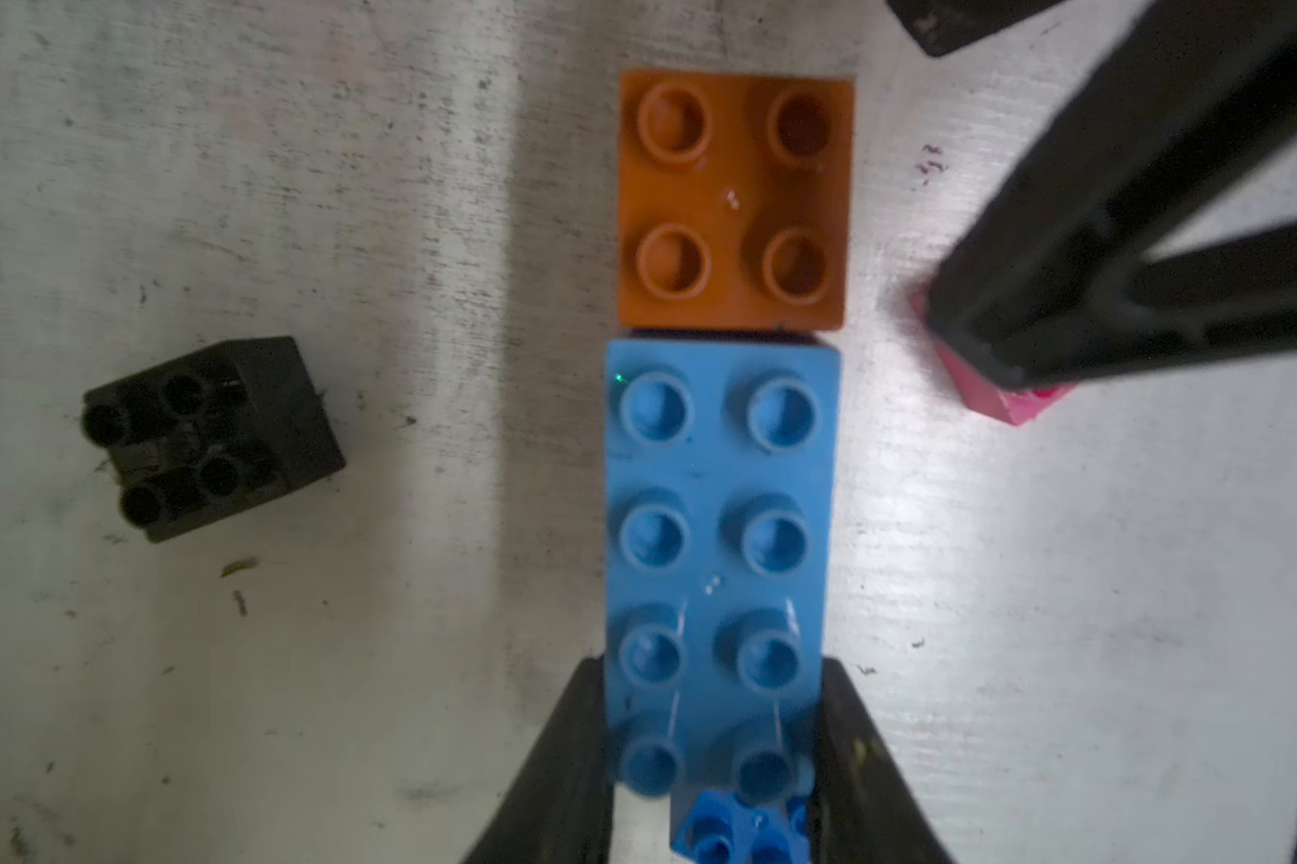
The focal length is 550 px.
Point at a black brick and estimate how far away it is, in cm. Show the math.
Pixel: (212, 439)
Opposite edges: (181, 356), (239, 512)
Span in pixels = sqrt((239 - 181)^2 + (512 - 356)^2) = 166 px
Physical span: about 3.1 cm
Depth = focal length * physical span / span in pixels = 550 * 3.1 / 166 = 10.3 cm
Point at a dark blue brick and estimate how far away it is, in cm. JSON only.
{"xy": [736, 833], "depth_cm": 12.5}
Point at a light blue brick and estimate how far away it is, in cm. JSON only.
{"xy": [722, 497], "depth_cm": 8.1}
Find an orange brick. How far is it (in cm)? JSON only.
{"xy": [734, 198], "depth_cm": 7.8}
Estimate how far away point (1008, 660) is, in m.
0.146
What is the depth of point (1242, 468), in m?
0.143
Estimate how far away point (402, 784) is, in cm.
14.1
